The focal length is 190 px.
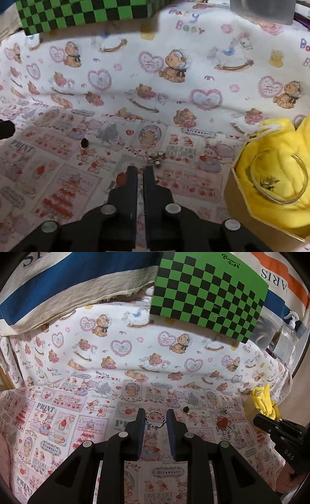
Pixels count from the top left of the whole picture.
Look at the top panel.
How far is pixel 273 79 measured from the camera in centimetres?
16.7

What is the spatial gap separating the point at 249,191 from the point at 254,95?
101mm

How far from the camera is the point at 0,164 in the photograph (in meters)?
0.198

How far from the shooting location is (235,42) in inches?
6.22

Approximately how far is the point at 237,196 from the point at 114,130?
6.78 inches

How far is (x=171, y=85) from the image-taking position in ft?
0.686

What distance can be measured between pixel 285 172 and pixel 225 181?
66 mm

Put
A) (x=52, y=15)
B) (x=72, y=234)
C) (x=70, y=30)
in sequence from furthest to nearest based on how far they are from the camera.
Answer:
(x=70, y=30)
(x=52, y=15)
(x=72, y=234)

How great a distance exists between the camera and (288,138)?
15.9cm

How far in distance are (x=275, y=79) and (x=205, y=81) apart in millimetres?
78

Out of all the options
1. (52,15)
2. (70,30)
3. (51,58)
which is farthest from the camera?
(51,58)

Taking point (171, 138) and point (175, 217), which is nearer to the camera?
point (175, 217)

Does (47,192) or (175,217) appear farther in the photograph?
(47,192)

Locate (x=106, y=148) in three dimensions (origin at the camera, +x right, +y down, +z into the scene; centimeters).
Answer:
(-5.8, 2.8, 22.6)

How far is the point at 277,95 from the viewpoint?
17.6cm

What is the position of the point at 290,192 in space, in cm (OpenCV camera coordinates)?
(13.2, 6.4, 14.3)

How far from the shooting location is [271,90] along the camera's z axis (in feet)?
0.577

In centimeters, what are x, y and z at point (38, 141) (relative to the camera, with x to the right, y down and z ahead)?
(-16.3, 2.3, 23.3)

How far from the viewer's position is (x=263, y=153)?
0.171m

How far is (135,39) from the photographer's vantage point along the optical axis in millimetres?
184

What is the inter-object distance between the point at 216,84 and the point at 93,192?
17.1 centimetres

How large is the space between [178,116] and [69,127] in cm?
15.4

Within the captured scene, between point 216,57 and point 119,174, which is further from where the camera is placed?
point 119,174
